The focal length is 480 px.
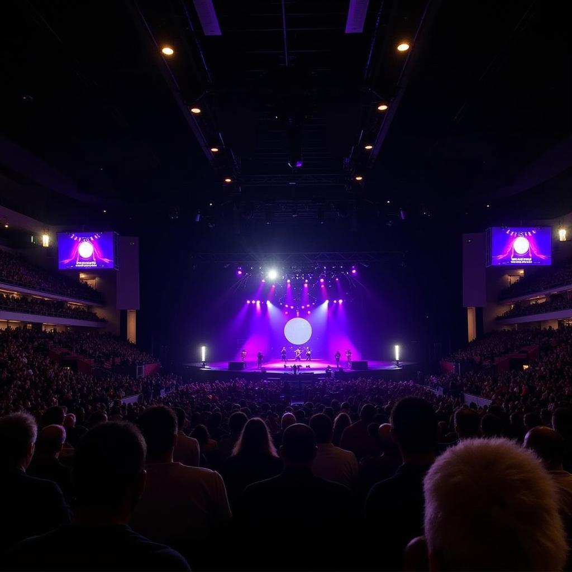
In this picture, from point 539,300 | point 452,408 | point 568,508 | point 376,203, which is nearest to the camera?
point 568,508

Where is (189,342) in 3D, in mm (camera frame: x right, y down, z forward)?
(-7199, 4211, 35375)

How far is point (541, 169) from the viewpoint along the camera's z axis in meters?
25.9

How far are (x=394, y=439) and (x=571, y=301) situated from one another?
27.5 metres

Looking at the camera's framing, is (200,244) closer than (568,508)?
No

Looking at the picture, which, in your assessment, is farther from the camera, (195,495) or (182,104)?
(182,104)

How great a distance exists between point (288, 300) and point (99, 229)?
15203 mm

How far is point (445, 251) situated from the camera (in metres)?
33.3

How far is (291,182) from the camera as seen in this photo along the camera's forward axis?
19875 mm

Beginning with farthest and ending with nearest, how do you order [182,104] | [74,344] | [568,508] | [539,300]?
[539,300] > [74,344] > [182,104] > [568,508]

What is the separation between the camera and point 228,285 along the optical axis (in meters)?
36.1

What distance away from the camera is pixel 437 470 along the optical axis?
4.60 feet

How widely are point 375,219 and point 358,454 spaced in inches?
927

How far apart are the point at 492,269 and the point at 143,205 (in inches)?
1022

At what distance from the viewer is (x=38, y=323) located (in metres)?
31.3

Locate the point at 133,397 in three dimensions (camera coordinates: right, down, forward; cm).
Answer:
(-690, 508, 2159)

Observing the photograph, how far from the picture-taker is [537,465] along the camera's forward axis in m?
1.34

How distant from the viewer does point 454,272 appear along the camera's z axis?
110ft

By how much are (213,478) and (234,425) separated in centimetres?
302

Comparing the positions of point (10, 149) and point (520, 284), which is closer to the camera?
point (10, 149)

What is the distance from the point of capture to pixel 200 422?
358 inches

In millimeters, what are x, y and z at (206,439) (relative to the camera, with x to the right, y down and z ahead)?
(-1081, 2097, 6512)

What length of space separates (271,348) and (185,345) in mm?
7340
